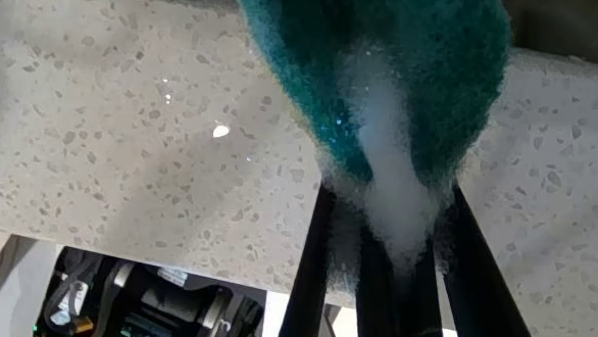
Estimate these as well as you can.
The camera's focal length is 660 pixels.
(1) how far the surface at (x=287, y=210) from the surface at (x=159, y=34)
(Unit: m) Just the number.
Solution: 0.077
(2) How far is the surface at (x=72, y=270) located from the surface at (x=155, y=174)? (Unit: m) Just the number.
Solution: 0.866
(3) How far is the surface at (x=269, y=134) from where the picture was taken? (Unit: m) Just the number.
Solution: 0.235
